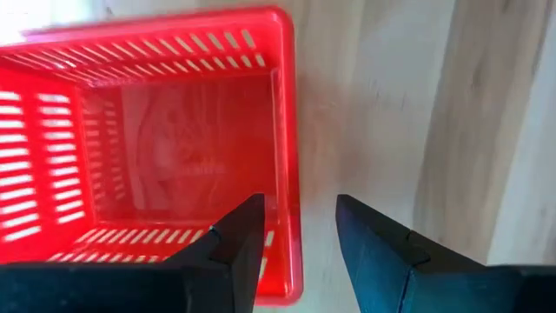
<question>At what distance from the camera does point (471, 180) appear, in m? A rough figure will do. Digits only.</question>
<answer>0.15</answer>
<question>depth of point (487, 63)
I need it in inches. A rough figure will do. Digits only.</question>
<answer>5</answer>
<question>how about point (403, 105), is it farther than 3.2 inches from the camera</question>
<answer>Yes</answer>
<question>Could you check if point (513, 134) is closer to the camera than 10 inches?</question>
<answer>Yes</answer>
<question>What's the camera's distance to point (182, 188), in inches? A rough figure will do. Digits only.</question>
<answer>7</answer>
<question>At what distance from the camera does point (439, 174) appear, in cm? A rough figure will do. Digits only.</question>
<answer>15</answer>
